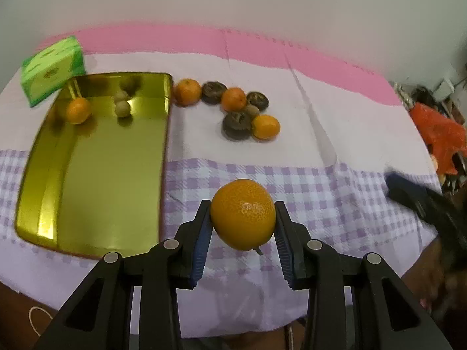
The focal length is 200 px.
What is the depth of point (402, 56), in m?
0.530
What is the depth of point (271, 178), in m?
0.263
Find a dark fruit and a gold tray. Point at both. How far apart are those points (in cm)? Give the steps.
Dark fruit: pixel (212, 89), depth ≈ 29.7 cm
Gold tray: pixel (89, 195), depth ≈ 18.3 cm
Offset in the image plane ≈ 19.6 cm
Depth offset = 29.7 − 18.3 = 11.4 cm
Straight-line distance = √(offset in the image plane² + depth offset²) = √(19.6² + 11.4²) = 22.7 cm
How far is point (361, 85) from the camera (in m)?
0.516
